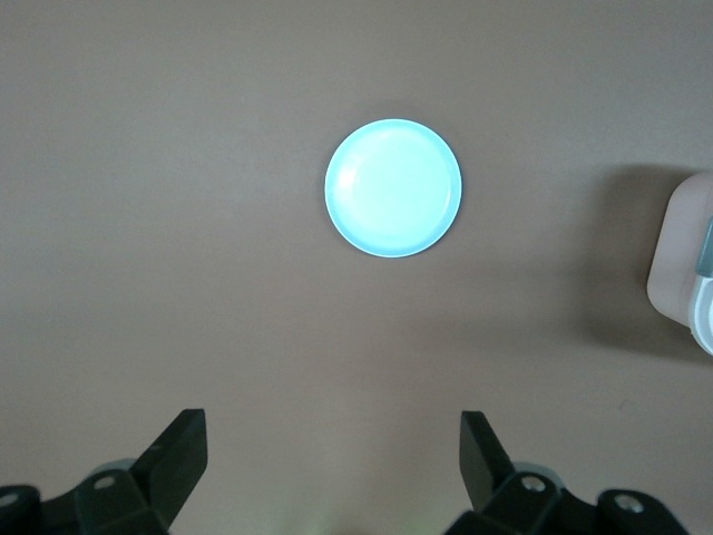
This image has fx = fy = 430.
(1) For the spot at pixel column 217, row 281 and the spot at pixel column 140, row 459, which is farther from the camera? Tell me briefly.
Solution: That's the spot at pixel column 217, row 281.
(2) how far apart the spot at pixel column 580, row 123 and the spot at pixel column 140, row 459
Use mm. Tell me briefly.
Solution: Roughly 630 mm.
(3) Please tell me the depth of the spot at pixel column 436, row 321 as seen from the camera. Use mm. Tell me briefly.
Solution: 630 mm or so.
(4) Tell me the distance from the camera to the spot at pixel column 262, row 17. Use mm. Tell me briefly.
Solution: About 588 mm from the camera.
